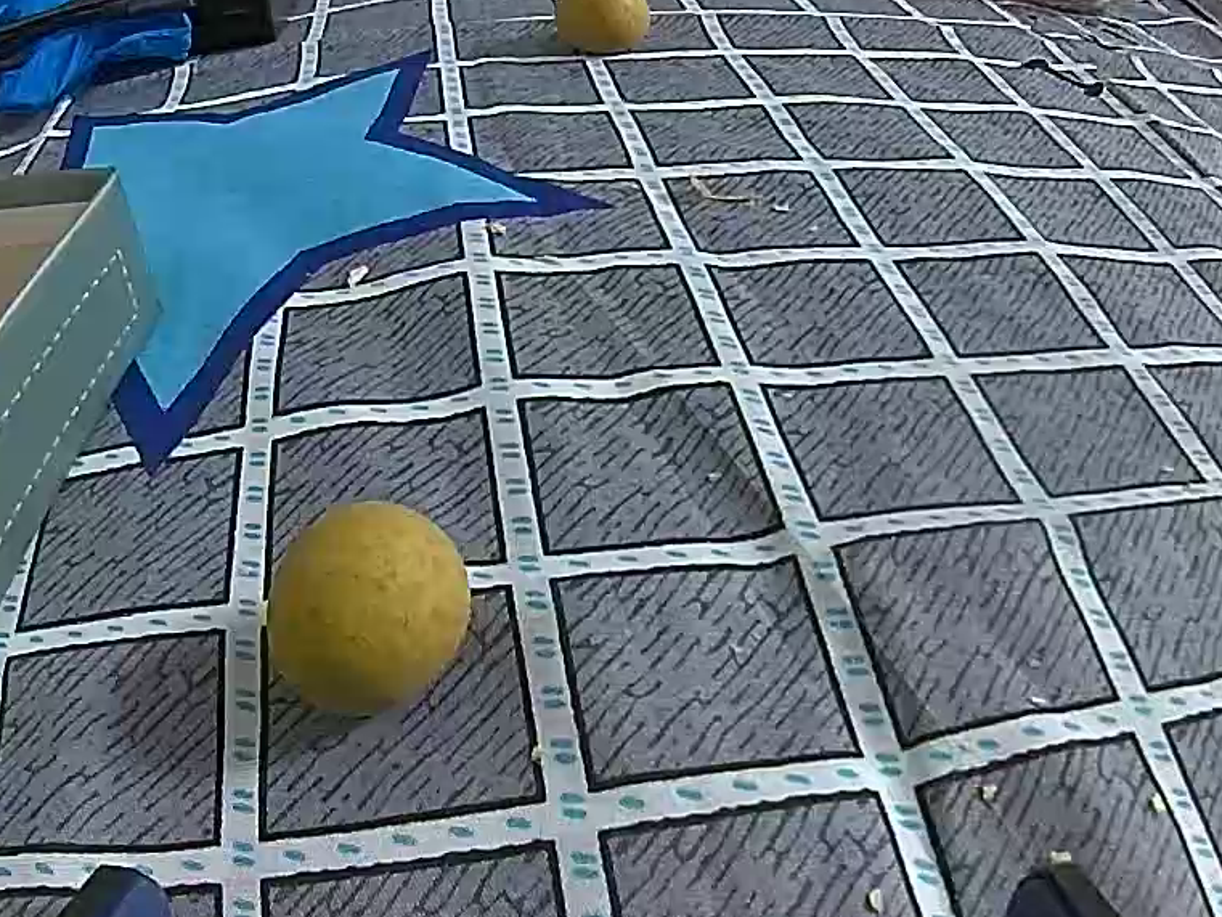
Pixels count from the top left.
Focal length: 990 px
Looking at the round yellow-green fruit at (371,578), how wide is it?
Around 2.5 centimetres, I'd say.

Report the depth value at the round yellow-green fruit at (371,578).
I'd say 11.7 centimetres.

